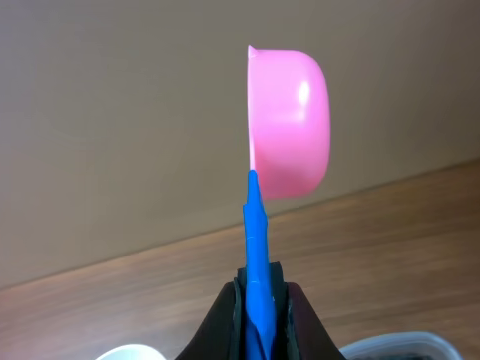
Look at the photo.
Could you tell me the width of the pink scoop in centimeters? Return JSON. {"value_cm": 3.4}
distance from camera to the pink scoop in centimeters? Return JSON. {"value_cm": 13.0}
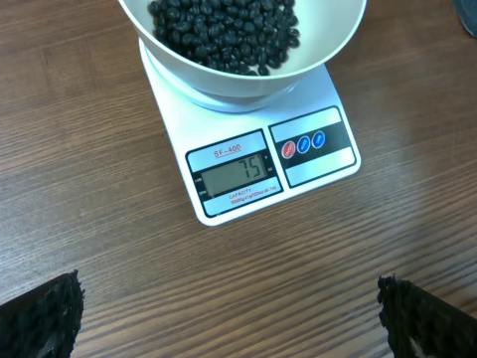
distance from camera to the blue button located at (319, 138) in centimeters? Return JSON. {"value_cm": 27.7}
